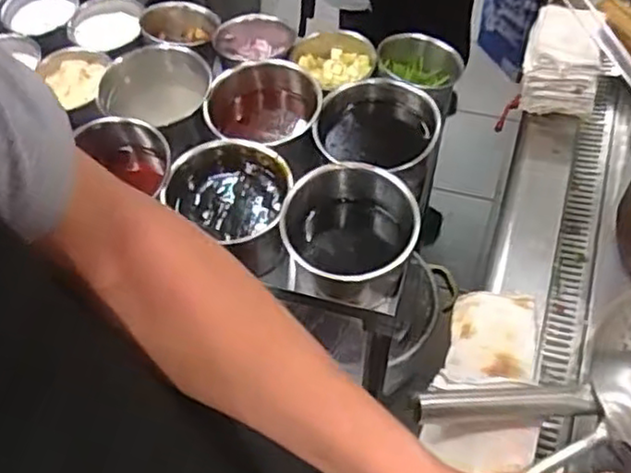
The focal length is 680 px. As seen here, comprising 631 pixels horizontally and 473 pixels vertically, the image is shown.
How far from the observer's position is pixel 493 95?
2.199 metres

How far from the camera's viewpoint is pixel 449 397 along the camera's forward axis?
2.235 ft

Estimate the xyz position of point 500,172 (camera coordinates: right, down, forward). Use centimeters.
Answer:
(55.5, -19.3, 207.9)

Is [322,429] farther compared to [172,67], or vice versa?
[172,67]

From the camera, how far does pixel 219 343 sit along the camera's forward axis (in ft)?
1.270

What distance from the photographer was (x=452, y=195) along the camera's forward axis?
191.6 centimetres

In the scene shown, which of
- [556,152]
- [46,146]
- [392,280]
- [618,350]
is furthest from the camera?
[556,152]

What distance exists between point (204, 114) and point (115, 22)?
30.7 cm

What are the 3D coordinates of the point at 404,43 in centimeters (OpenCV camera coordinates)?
(12.9, -28.2, 100.5)

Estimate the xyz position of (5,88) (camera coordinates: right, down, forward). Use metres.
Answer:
(-0.134, -0.064, 0.290)

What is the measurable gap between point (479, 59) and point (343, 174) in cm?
153.6

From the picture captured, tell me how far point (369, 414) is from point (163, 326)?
0.130m

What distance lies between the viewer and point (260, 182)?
87.1cm

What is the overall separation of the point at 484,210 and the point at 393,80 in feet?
3.298

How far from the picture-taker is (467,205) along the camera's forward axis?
1891mm

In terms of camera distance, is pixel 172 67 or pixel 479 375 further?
pixel 172 67

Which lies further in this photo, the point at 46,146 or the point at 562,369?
the point at 562,369

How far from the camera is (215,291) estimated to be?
15.45 inches

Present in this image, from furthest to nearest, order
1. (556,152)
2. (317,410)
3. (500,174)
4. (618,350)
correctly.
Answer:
(500,174), (556,152), (618,350), (317,410)

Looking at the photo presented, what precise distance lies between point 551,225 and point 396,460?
60.6 cm

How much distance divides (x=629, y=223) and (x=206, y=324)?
2.132 feet

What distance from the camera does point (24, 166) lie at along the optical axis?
0.949 ft

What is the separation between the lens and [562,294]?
884 mm
